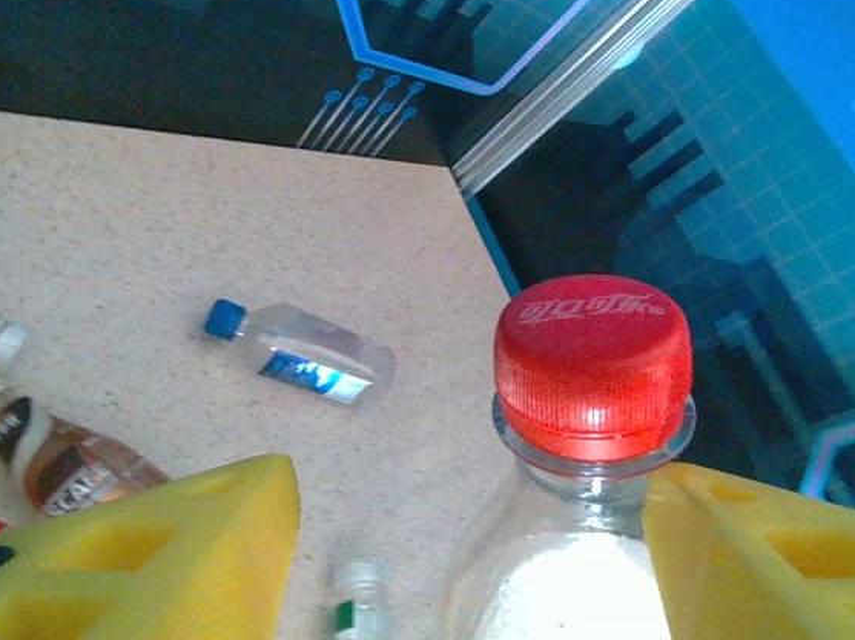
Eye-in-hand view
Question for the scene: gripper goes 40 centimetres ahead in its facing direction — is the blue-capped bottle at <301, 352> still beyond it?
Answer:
no
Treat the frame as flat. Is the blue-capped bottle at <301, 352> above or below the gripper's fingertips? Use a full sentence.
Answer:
The blue-capped bottle at <301, 352> appears above the gripper's fingertips in the frame.
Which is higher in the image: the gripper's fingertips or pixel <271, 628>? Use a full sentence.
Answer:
In the image, the gripper's fingertips appear higher than pixel <271, 628>.
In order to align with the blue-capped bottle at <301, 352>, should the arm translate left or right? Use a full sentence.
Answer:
With respect to the fingers, the blue-capped bottle at <301, 352> is located on the left.
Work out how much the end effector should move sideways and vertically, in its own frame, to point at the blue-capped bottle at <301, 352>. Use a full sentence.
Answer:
The sideways and vertical offset from the gripper's axis to the blue-capped bottle at <301, 352> is 13.9 centimetres left and 20.9 centimetres down.
